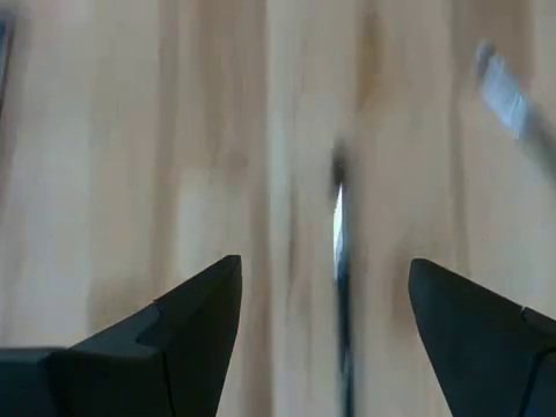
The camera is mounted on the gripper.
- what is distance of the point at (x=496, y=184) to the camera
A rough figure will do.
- 176 millimeters
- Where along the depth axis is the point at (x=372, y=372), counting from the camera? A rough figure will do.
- 173 millimeters
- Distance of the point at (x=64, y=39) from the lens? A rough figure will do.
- 191 millimeters
